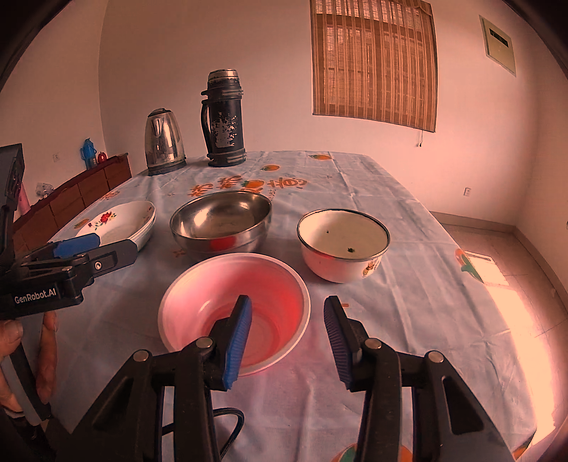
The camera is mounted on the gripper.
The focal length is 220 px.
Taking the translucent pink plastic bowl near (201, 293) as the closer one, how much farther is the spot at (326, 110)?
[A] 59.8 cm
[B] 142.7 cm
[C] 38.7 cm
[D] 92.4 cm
B
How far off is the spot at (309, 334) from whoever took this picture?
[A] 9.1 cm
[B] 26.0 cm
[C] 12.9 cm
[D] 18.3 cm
D
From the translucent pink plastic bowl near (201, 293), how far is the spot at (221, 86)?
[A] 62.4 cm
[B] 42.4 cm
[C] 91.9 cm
A
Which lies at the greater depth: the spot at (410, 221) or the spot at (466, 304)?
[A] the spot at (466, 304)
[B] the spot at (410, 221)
B
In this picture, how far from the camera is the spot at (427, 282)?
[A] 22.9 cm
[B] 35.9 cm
A
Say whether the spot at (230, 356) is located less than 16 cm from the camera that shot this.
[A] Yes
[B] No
A
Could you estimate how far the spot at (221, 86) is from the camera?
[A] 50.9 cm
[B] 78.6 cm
A
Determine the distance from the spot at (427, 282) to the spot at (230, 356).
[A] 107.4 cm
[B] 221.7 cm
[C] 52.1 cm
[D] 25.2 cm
D
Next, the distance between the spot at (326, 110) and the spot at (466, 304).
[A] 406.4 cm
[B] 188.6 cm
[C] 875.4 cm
B
